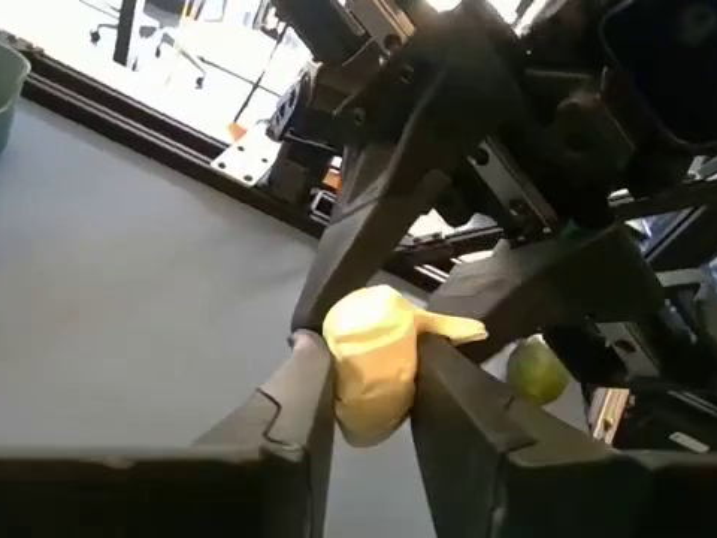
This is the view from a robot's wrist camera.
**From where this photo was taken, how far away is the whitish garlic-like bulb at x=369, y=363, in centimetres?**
Maybe 9.6 cm.

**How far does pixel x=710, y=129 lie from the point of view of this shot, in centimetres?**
About 13.3 cm.

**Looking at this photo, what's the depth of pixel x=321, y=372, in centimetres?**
Approximately 8.5 cm.

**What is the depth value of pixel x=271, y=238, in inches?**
I'd say 18.3 in.

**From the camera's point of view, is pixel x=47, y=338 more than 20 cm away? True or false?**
True.

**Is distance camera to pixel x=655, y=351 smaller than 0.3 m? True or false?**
True.

